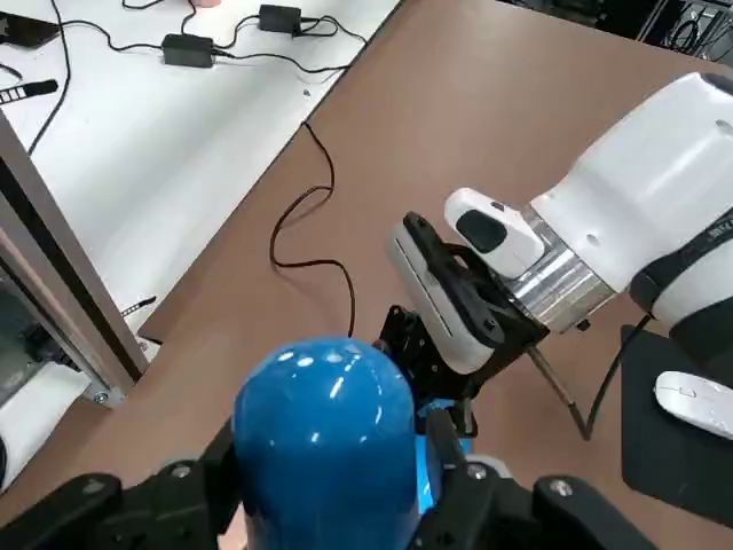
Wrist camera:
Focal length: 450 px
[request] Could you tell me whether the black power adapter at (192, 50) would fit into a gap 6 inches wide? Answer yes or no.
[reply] Yes.
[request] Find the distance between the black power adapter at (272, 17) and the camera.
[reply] 36.4 inches.
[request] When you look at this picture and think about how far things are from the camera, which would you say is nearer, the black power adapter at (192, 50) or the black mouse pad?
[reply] The black mouse pad.
